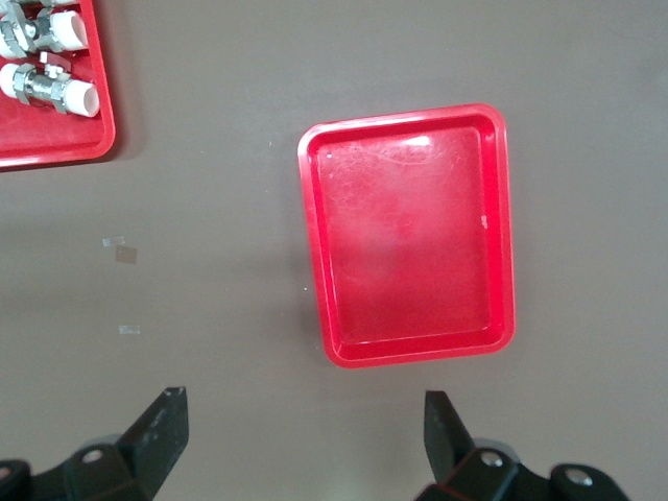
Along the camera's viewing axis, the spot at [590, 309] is 0.57 m out.
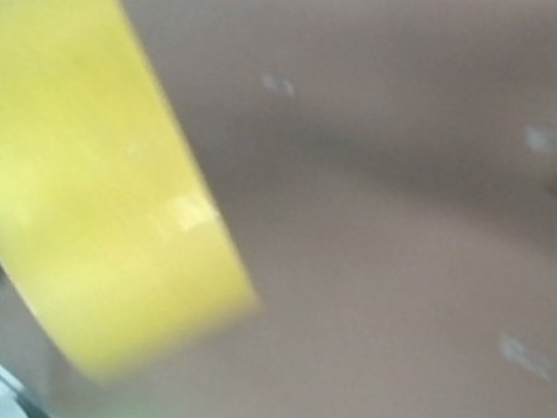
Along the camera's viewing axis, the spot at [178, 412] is 0.78 m out.
